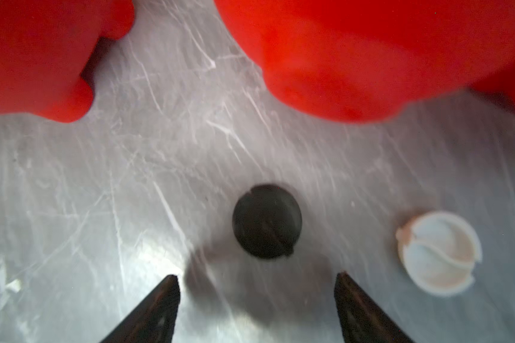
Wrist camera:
Query: how far from the black plug at column 266, row 221 are the gripper tips right now
Result: 1.1 inches.
Query: Can you tell how far the white plug at column 439, row 253 is from the camera?
Result: 3.7 inches.
Query: How much lateral travel brings the tool tip in line with the white plug at column 439, row 253?
Result: 3.4 inches right.
Query: In the wrist-mounted camera's picture, how far above or below the tool's aim does the white plug at column 439, row 253 appear?
Result: 0.5 inches up.
